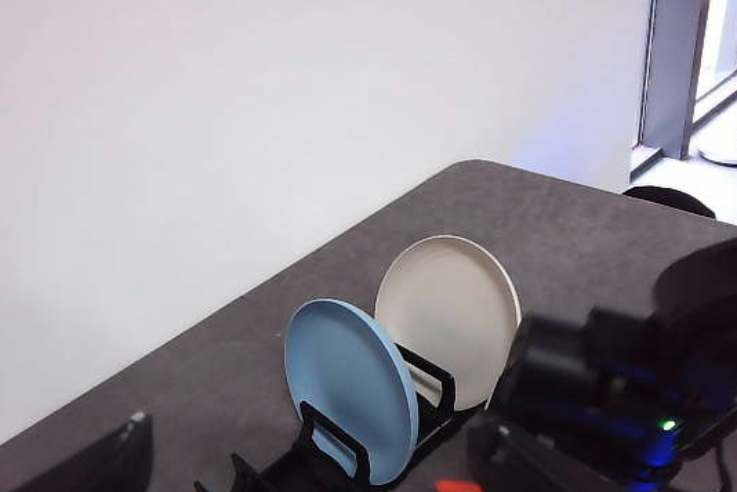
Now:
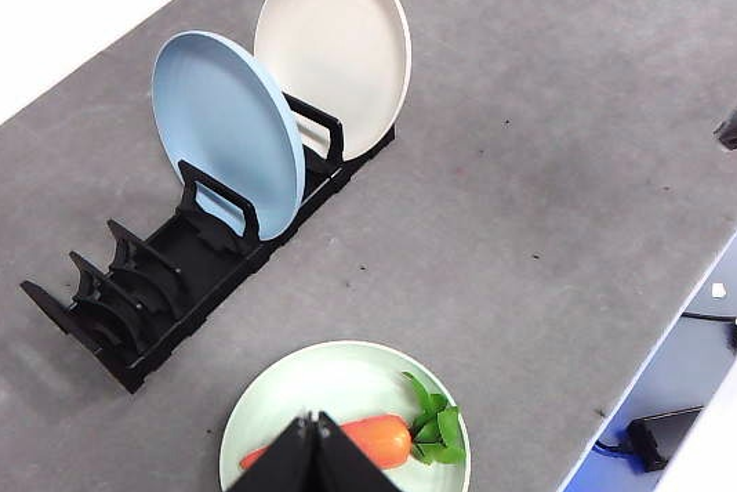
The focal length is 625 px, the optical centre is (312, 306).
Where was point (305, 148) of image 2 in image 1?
[419, 396]
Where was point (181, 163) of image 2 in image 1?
[303, 404]
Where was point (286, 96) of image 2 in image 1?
[402, 349]
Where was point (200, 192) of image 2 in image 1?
[317, 431]
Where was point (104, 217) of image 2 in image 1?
[227, 446]
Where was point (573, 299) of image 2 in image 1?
out of view
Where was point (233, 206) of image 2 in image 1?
[347, 448]
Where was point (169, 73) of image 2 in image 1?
[300, 328]
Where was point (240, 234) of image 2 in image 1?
[352, 476]
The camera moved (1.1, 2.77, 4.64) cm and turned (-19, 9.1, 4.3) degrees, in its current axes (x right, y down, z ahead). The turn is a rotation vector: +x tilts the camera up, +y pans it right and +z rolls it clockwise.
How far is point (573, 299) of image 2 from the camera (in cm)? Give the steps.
Match in image 1: out of view, so can't triangulate
Depth ≈ 58.1 cm
